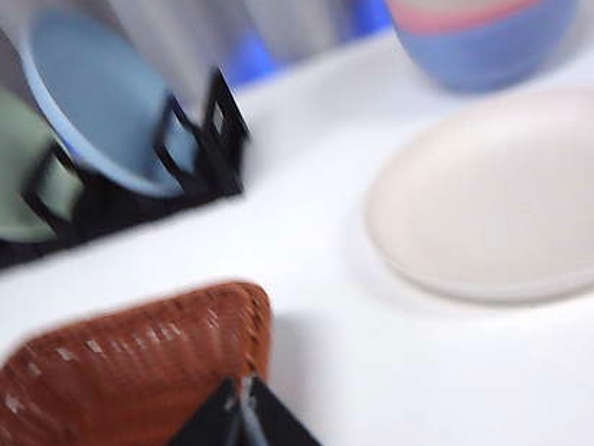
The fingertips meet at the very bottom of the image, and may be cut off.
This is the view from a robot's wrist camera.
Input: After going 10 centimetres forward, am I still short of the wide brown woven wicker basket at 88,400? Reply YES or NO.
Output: YES.
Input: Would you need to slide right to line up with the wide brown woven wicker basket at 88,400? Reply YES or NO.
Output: NO.
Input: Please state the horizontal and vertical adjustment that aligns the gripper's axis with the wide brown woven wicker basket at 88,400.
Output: 10.8 centimetres left; 17.9 centimetres down.
